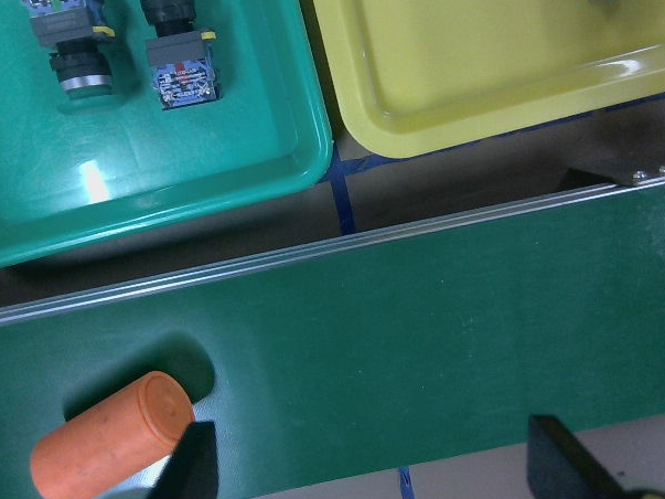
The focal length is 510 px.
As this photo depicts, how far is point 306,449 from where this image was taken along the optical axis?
31.7cm

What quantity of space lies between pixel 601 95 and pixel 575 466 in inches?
9.90

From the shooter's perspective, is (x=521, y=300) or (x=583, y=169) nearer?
(x=521, y=300)

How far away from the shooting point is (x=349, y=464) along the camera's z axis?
0.320 metres

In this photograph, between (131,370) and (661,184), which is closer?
(661,184)

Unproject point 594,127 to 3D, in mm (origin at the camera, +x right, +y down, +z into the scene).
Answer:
(171, -79, 333)

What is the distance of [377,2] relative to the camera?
0.304 metres

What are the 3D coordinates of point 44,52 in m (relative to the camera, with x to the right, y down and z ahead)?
(-0.174, -0.119, 0.307)

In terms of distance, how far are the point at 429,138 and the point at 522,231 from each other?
0.076 meters

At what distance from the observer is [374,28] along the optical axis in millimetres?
308

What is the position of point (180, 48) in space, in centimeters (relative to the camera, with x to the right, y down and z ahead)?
(-8.4, -11.1, 28.1)

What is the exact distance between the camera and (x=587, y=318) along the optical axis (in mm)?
296

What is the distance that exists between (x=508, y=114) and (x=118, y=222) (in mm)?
245

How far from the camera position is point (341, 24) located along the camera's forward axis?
0.283 metres

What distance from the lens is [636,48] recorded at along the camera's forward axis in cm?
31.7

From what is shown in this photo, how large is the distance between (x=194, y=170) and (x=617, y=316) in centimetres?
27.1

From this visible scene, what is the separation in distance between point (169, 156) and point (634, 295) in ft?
0.960

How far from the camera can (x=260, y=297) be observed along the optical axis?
29.0cm

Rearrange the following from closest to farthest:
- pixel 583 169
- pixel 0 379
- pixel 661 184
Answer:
pixel 661 184, pixel 0 379, pixel 583 169

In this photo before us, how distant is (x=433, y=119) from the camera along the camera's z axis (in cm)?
31.0

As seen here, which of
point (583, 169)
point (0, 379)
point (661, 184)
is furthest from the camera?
point (583, 169)

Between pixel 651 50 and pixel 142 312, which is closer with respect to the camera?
pixel 142 312

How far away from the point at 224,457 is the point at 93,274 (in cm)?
15.3
